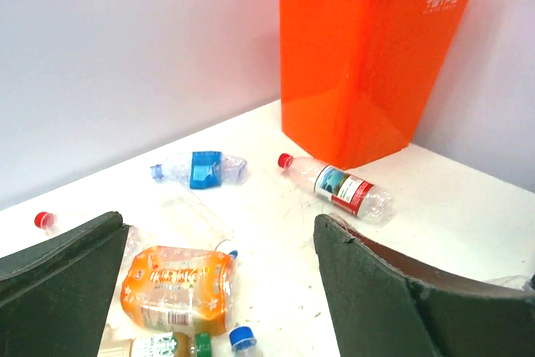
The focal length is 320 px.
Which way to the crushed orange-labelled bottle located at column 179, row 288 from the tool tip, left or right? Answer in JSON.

{"result": "left"}

